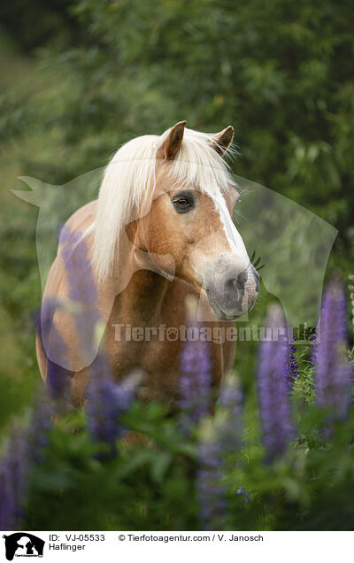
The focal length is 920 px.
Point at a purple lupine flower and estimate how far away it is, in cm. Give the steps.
Pixel: (275, 389)
Opposite edges: (273, 305), (275, 456)
Size in pixels = √((275 - 273)² + (456 - 305)²) = 151 px
Actual size ≈ 36.4 cm
Distance from the camera = focal length × actual size / size in pixels = 920 × 36.4 / 151 = 221.8 cm
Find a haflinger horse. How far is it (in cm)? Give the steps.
Pixel: (150, 262)
Opposite edges: (81, 403), (203, 134)
Size in pixels = √((203 - 81)² + (403 - 134)²) = 295 px
Actual size ≈ 96.1 cm
Distance from the camera = focal length × actual size / size in pixels = 920 × 96.1 / 295 = 299.7 cm
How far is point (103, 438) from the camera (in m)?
2.150
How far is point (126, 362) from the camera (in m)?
3.154
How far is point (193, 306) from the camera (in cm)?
304.0
